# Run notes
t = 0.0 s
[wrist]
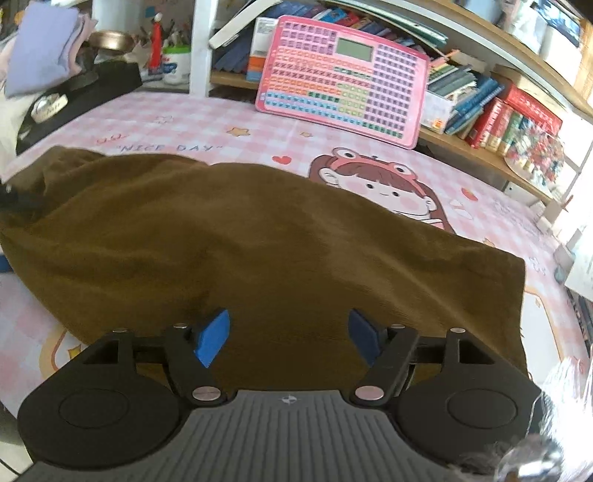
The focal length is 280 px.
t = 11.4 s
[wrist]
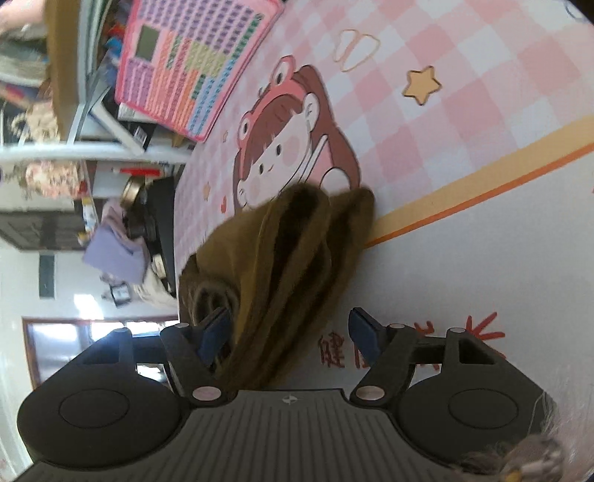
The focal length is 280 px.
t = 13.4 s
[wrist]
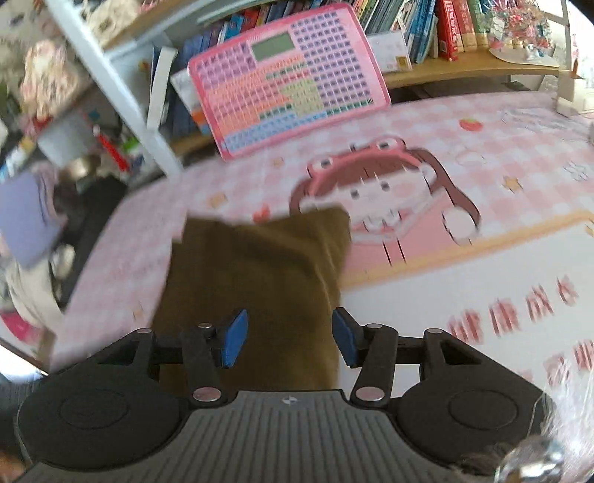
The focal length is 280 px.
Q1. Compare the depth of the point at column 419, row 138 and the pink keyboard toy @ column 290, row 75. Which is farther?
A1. pink keyboard toy @ column 290, row 75

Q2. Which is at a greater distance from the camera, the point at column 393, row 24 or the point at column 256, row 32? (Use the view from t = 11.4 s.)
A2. point at column 256, row 32

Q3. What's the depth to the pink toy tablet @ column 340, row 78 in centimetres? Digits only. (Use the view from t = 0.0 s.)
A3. 44.3

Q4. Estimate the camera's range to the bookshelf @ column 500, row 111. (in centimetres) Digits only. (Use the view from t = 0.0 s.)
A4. 47.7

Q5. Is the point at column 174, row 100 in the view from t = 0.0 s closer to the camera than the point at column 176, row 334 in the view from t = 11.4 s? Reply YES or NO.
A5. NO

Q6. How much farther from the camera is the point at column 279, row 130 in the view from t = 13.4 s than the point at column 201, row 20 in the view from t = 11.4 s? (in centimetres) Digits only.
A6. 17.4

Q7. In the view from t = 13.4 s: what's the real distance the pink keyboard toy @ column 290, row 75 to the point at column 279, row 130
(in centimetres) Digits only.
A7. 10.4

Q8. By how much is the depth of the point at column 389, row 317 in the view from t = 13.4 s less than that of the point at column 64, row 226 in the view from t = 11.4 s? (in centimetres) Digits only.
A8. 151.7

